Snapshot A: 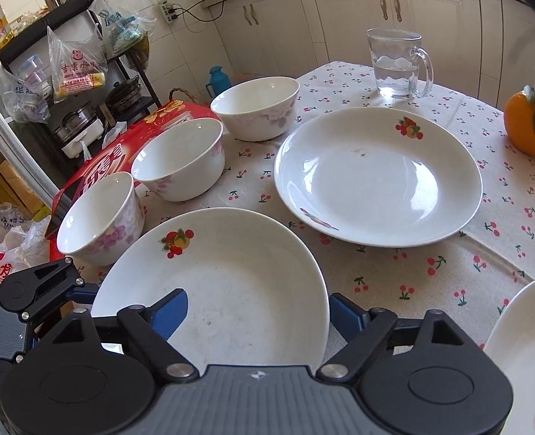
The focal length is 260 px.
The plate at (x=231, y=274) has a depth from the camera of 19 cm.
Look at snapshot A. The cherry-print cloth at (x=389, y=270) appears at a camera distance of 17 cm.
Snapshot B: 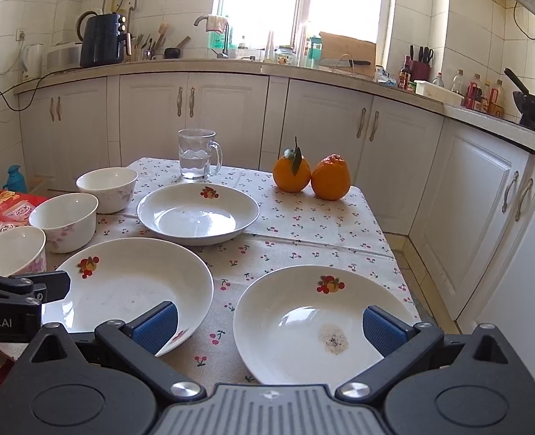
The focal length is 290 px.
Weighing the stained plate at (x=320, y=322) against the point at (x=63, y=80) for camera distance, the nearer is the stained plate at (x=320, y=322).
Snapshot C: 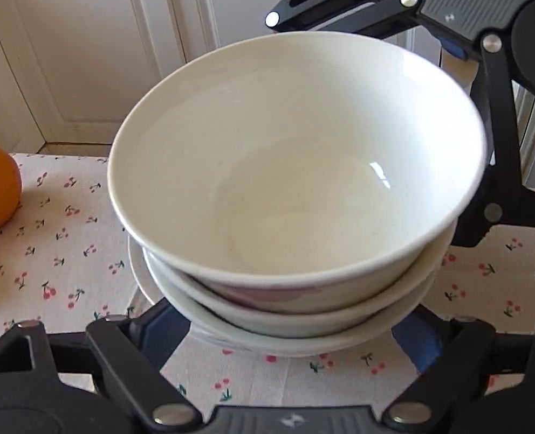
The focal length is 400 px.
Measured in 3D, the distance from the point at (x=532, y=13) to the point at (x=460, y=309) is 18 cm.
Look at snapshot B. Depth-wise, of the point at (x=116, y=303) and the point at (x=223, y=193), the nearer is the point at (x=116, y=303).
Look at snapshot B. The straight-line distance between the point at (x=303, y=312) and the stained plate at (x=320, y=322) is 2 cm.
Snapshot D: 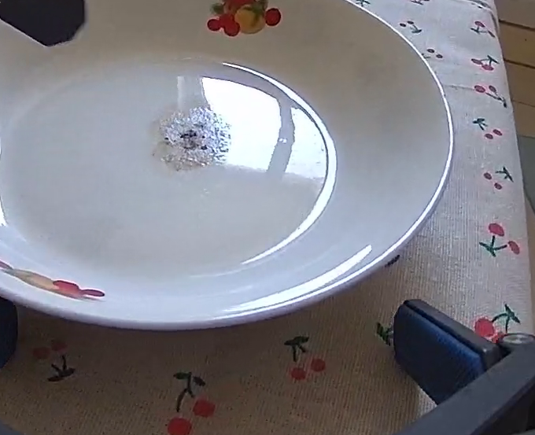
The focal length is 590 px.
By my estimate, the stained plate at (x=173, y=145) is 20 cm from the camera.
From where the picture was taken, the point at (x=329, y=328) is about 16 cm away.
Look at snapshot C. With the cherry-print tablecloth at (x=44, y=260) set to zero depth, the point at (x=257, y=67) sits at -15 cm.
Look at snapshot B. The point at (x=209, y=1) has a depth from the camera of 139 cm.
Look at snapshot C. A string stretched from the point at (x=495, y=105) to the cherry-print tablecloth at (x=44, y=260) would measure 33 cm.
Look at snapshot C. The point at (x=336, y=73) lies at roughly 14 cm from the camera.
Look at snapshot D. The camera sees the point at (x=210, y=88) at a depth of 22 cm.
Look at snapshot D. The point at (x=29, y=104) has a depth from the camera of 21 cm.
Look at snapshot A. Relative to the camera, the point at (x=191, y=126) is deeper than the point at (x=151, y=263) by 9 cm.
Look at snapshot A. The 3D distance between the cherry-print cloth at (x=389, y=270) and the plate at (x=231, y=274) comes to 12 cm.
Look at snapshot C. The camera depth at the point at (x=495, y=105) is 12 cm.
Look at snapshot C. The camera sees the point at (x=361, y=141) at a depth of 15 cm.
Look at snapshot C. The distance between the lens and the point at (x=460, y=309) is 22 cm.
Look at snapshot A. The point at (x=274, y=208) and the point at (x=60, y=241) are 23 cm apart.
